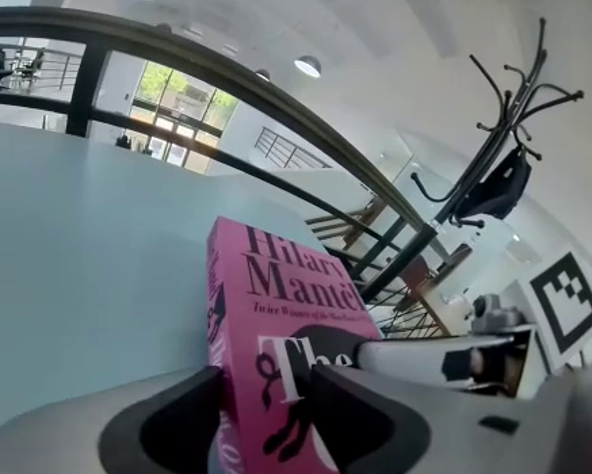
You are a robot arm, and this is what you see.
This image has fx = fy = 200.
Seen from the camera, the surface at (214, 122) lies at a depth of 6.77 m.
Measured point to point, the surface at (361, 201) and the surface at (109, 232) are 3.21 m apart.
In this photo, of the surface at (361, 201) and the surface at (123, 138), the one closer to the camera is the surface at (361, 201).
